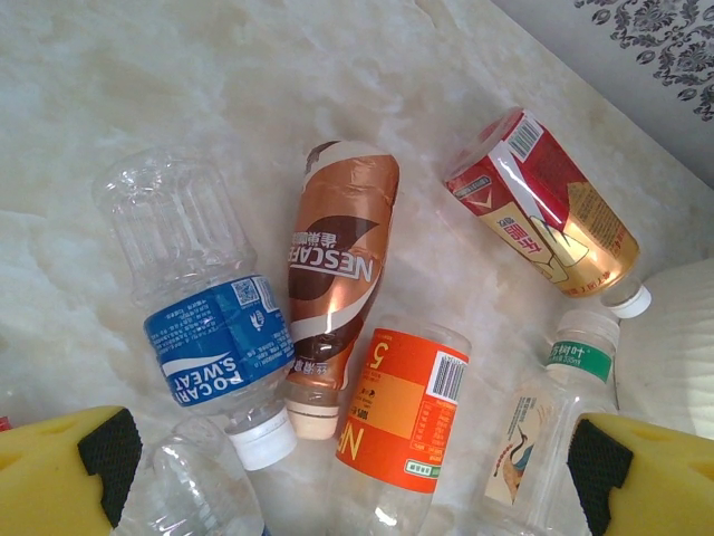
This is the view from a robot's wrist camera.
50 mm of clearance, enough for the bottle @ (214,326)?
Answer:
No.
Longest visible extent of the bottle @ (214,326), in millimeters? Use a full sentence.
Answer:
From one end to the other, the bottle @ (214,326) is roughly 164 mm.
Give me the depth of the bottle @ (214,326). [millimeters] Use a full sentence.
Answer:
From the viewpoint of this photo, the bottle @ (214,326) is 197 mm away.
